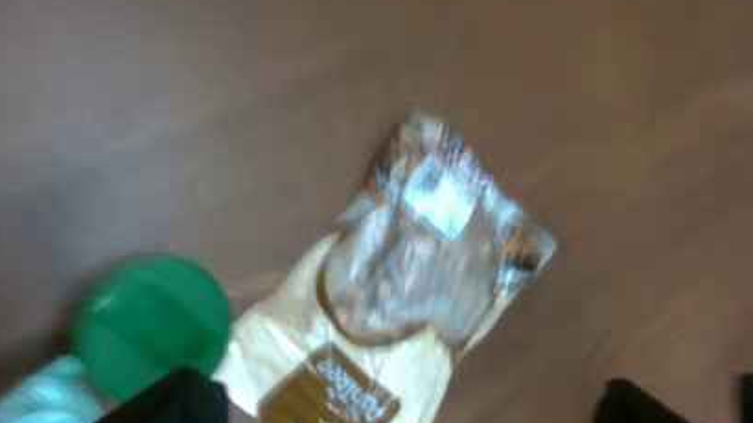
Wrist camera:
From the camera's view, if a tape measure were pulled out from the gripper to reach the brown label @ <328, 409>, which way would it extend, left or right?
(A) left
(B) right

(A) left

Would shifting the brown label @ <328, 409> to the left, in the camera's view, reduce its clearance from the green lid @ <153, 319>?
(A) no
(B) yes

(B) yes

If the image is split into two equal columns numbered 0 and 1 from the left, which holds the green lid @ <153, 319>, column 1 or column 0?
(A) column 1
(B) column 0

(B) column 0

